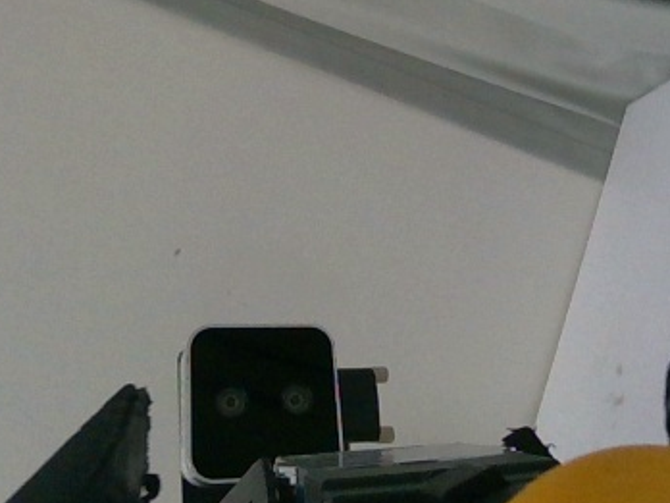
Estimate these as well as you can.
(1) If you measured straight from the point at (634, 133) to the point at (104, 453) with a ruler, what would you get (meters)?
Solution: Estimated: 0.808 m.
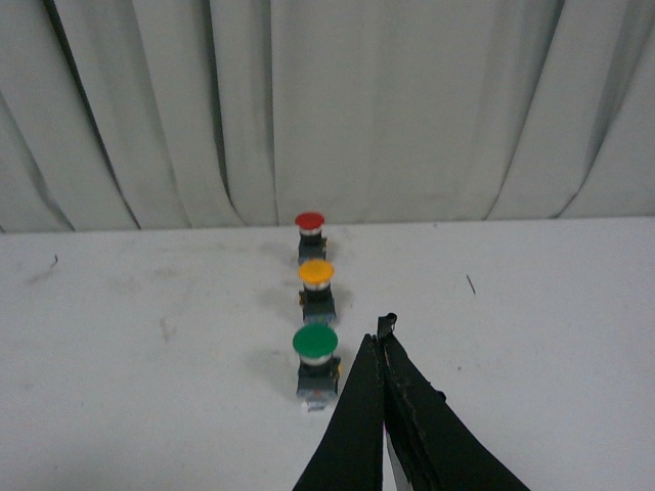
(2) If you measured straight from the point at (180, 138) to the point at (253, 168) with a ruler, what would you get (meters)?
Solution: Estimated: 0.104 m.
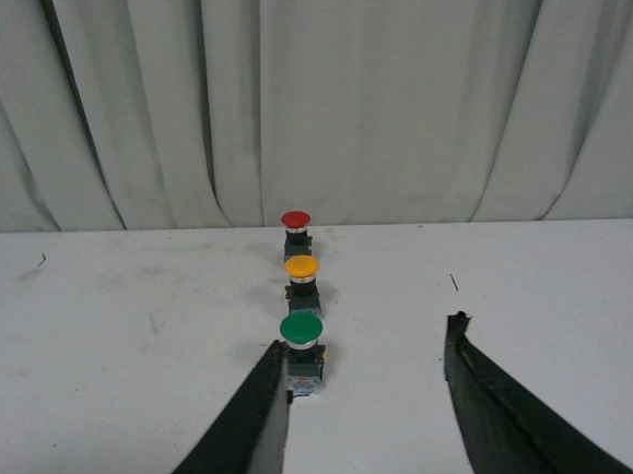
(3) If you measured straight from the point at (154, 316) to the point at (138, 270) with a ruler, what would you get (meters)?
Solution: Estimated: 0.114 m.
